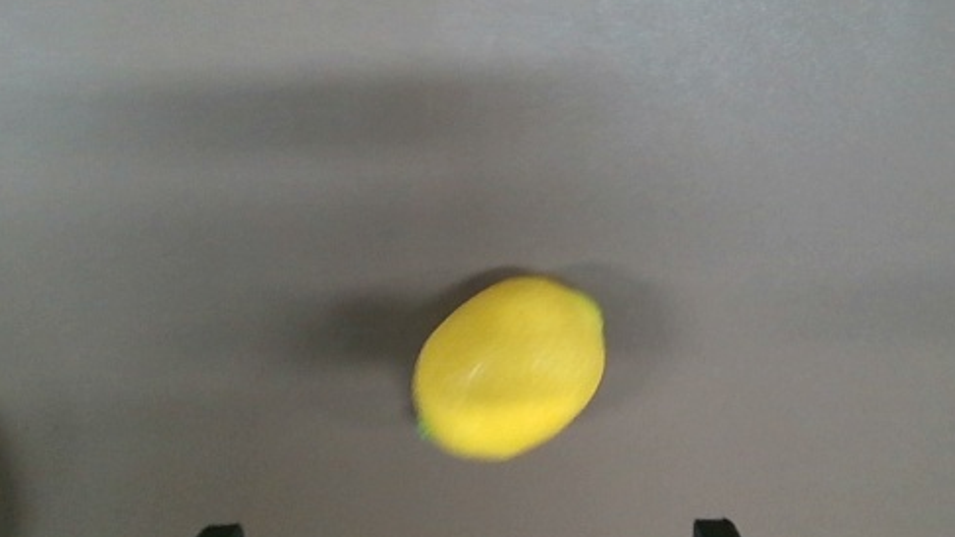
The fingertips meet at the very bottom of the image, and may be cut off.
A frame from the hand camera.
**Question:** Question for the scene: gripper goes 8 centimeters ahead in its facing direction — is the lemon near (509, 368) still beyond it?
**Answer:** yep

